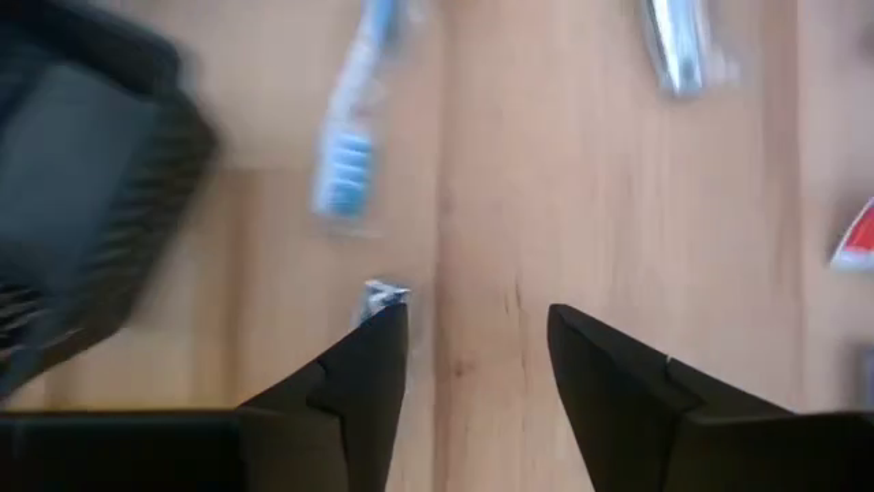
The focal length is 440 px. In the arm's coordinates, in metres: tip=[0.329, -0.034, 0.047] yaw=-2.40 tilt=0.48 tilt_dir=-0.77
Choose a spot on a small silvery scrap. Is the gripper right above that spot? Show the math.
Small silvery scrap: pixel (383, 290)
Where the gripper would land: (473, 321)
Gap right in the picture ~ -0.034 m
Gap up in the picture ~ 0.012 m
Picture right, in the arm's axes = (cos(yaw), sin(yaw)) = (cos(-2.40), sin(-2.40)) = (-0.737, -0.675)
Picture up, in the arm's axes = (-sin(yaw), cos(yaw)) = (0.675, -0.737)
Move = gap right * picture right + gap up * picture up = -0.034 * (-0.737, -0.675) + 0.012 * (0.675, -0.737) = (0.033, 0.014) m
New position = tip + move = (0.329, -0.034) + (0.033, 0.014) = (0.362, -0.020) m
Distance to move = sqrt(0.033**2 + 0.014**2) = 0.036 m
Lined up (within 0.02 m)? 0.036 >= 0.02, so no
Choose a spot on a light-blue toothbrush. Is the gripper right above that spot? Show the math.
Light-blue toothbrush: pixel (351, 161)
Where the gripper would land: (473, 321)
Gap right in the picture ~ -0.044 m
Gap up in the picture ~ 0.058 m
Picture right, in the arm's axes = (cos(yaw), sin(yaw)) = (cos(-2.40), sin(-2.40)) = (-0.737, -0.675)
Picture up, in the arm's axes = (-sin(yaw), cos(yaw)) = (0.675, -0.737)
Move = gap right * picture right + gap up * picture up = -0.044 * (-0.737, -0.675) + 0.058 * (0.675, -0.737) = (0.072, -0.013) m
New position = tip + move = (0.329, -0.034) + (0.072, -0.013) = (0.401, -0.047) m
Distance to move = sqrt(0.072**2 + (-0.013)**2) = 0.073 m
Lined up (within 0.02 m)? 0.073 >= 0.02, so no
